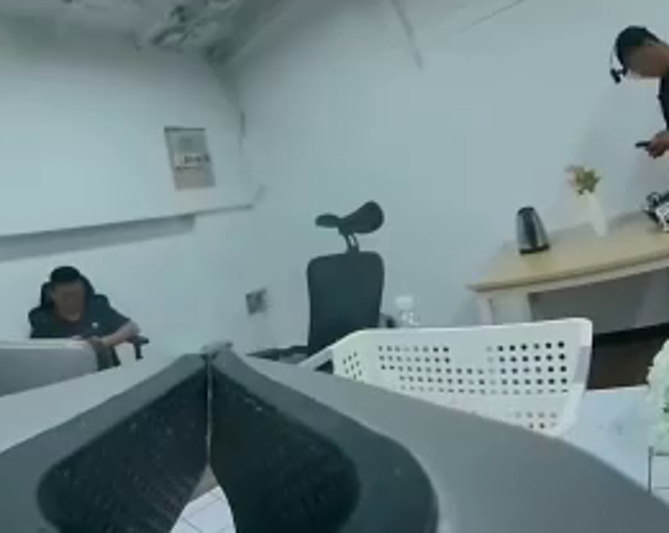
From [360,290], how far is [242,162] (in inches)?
92.64

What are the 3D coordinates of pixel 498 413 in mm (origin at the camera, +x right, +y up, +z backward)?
(237, -212, -574)

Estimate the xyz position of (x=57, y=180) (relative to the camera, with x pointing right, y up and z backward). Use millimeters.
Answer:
(-1804, 506, -2074)

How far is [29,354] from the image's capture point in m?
0.137

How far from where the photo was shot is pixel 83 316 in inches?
78.42

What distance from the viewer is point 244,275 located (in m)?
3.443

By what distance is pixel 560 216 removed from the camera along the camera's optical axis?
7.752ft

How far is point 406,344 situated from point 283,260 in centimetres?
295.5

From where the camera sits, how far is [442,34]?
95.01 inches

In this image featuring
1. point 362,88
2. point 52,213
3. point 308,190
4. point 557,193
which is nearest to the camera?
point 52,213

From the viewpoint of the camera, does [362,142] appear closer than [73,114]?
No

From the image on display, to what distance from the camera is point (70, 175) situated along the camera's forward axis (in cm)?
215.4

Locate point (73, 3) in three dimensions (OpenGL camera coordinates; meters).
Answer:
(-1.599, 1.655, -1.696)

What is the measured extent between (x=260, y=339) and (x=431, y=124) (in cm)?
228.1

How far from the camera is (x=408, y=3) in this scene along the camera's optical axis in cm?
245.7

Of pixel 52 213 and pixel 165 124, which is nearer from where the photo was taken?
pixel 52 213

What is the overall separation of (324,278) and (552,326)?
1354 mm

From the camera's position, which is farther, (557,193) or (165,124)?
(165,124)

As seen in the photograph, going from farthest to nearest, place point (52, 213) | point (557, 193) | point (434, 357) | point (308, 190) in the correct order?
point (308, 190)
point (557, 193)
point (52, 213)
point (434, 357)

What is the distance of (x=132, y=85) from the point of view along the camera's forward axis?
256.7 cm

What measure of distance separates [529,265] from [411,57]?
1.650 meters

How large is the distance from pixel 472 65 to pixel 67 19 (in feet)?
9.778

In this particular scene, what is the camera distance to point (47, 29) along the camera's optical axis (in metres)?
1.951
